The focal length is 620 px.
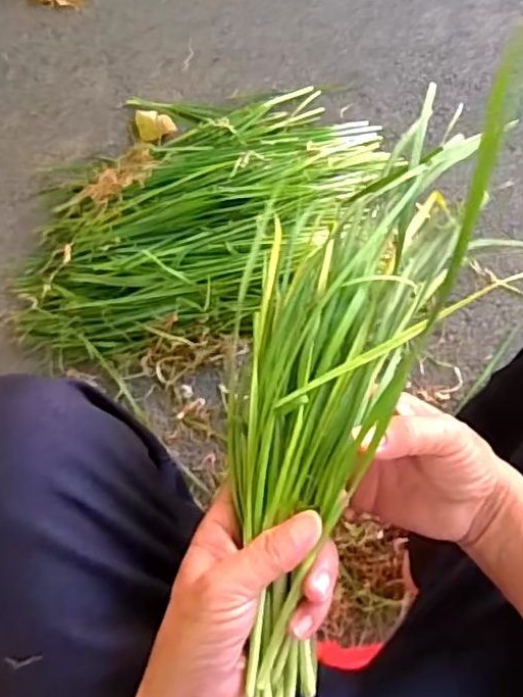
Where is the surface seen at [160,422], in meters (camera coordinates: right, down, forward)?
(-0.127, 0.093, 0.854)

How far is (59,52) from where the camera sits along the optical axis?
0.995m

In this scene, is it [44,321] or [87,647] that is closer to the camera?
[87,647]

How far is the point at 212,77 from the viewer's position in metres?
0.958

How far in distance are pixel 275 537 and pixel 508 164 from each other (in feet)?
2.409

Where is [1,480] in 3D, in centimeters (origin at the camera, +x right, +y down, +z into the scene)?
(-14.6, 7.3, 39.2)

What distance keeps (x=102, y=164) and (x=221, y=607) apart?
723 millimetres

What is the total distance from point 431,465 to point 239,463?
10.8cm

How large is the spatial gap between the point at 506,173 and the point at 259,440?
2.271ft

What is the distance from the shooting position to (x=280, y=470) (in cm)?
34.8

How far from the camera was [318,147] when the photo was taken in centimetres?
87.6

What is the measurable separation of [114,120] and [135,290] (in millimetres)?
297

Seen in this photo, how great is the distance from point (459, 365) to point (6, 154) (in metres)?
0.732

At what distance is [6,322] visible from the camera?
0.891 meters

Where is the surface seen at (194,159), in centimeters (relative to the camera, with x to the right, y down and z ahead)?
(-9.9, -28.2, 91.4)

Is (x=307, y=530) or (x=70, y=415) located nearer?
(x=307, y=530)

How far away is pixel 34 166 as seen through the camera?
950 mm

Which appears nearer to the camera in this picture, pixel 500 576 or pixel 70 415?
pixel 500 576

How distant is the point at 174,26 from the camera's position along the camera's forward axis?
3.236ft

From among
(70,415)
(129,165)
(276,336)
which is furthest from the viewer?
(129,165)

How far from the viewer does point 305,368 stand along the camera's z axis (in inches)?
14.18

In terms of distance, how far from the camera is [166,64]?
968mm

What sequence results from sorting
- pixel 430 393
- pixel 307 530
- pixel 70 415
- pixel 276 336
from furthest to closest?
pixel 430 393 → pixel 70 415 → pixel 276 336 → pixel 307 530
